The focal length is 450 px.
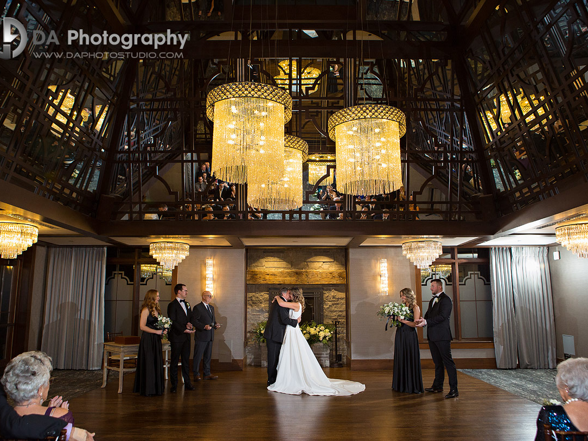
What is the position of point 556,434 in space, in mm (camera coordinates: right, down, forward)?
(1268, 1036, 2171)

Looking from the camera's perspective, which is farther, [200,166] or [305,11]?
[200,166]

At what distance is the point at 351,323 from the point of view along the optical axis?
30.4 feet

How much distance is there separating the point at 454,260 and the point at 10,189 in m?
8.37

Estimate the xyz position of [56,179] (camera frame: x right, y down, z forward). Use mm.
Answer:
(-3429, -586, 6456)

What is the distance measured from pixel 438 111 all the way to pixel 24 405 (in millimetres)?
7305

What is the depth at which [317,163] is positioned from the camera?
30.5 feet

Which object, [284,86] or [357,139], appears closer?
[357,139]

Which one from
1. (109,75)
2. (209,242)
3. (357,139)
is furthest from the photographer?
(209,242)

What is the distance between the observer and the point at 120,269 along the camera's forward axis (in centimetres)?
1026

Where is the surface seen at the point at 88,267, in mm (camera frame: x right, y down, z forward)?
(-4368, 990, 9505)

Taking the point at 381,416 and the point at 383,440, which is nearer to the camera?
the point at 383,440

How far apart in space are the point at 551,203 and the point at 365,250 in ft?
13.4

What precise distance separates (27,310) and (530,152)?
9360 mm

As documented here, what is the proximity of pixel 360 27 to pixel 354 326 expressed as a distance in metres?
5.72

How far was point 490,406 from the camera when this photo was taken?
238 inches

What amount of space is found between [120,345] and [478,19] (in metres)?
7.45

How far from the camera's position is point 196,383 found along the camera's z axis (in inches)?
302

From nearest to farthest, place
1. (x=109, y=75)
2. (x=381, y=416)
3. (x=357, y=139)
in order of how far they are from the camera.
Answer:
(x=357, y=139) → (x=381, y=416) → (x=109, y=75)

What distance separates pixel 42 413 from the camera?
2.47 metres

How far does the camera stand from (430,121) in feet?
30.6

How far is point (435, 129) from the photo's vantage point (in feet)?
29.8

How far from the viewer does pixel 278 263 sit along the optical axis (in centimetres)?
1022
